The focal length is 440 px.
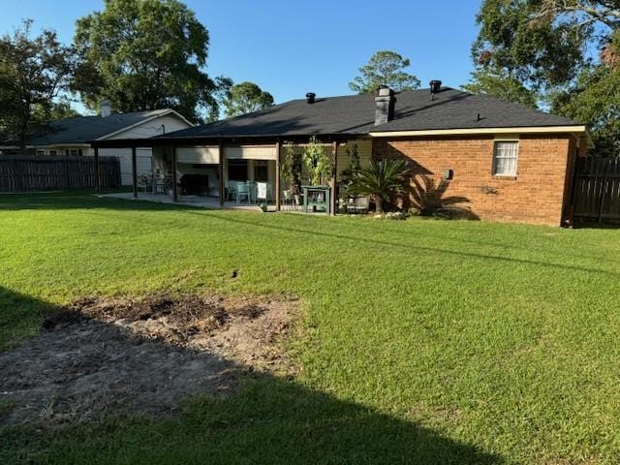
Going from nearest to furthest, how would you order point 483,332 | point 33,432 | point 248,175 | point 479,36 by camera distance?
point 33,432 < point 483,332 < point 248,175 < point 479,36

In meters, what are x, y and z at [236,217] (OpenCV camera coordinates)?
(-1.91, -0.39, 11.52)

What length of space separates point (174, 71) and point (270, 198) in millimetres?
27854

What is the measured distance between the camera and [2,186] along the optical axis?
758 inches

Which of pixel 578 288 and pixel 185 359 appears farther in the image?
pixel 578 288

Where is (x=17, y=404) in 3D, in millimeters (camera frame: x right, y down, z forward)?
(-1861, 1096, 2814)

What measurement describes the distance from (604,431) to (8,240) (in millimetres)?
8777

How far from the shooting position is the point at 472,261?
6.59m

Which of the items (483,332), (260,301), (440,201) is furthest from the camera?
(440,201)

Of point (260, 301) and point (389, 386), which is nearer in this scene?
point (389, 386)

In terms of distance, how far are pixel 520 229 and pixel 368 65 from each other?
125 ft

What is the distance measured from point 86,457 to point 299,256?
464cm

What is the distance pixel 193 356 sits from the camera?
352cm

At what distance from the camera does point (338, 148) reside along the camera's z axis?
14156 millimetres

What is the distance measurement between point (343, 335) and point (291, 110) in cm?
1504

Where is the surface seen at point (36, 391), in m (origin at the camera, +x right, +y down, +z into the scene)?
(-1.84, 1.07, 2.97)

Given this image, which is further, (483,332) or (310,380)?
(483,332)

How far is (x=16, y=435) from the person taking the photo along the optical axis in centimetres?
251

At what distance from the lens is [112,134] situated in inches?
1001

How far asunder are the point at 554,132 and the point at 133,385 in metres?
10.8

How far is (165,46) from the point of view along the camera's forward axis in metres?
37.4

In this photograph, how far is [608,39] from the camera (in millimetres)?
19156

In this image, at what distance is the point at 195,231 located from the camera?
354 inches
